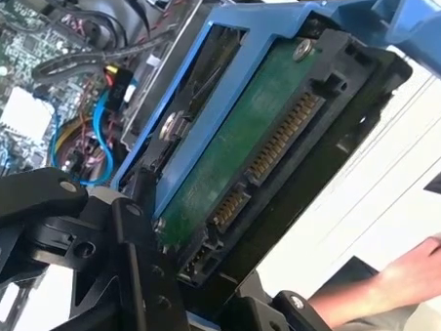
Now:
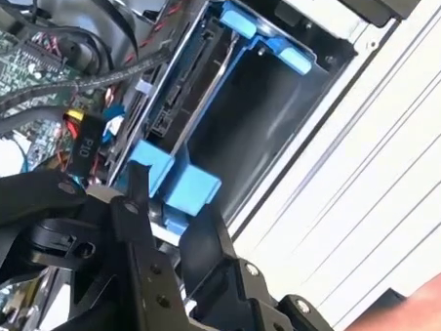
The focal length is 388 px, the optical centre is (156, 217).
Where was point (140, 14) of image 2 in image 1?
[153, 3]
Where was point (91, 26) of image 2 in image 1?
[110, 11]
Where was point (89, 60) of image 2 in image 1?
[107, 39]
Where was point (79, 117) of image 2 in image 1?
[114, 70]
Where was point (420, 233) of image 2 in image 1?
[385, 206]
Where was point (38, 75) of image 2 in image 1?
[65, 51]
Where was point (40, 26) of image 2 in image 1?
[69, 10]
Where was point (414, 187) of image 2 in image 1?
[380, 164]
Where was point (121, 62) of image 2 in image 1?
[134, 41]
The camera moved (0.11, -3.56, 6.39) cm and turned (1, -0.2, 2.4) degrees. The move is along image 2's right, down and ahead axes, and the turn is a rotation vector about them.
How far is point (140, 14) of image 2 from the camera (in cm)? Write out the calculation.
In image 1: (153, 3)
Lens distortion: small
Without the rotation = (153, 3) rotated by (-1, 0.2, -2.4) degrees = (146, 12)
Parallax in x = 146 − 140 = 6 px, too small to triangulate
Estimated depth ≈ 21.9 cm
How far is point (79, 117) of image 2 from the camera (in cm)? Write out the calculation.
In image 1: (114, 70)
Lens distortion: small
Without the rotation = (114, 70) rotated by (-1, 0.2, -2.4) degrees = (110, 80)
Parallax in y = 80 − 117 = -37 px
Pixels from centre = 80 − 217 = -137 px
Depth = (focal length × move down − pixels from centre × move ahead) ÷ parallax = (388 × (-3.56) − (-137) × 6.39) ÷ (-37) = (-1381.28 − (-875.43)) ÷ (-37) = -505.85 ÷ (-37) = 13.7 cm
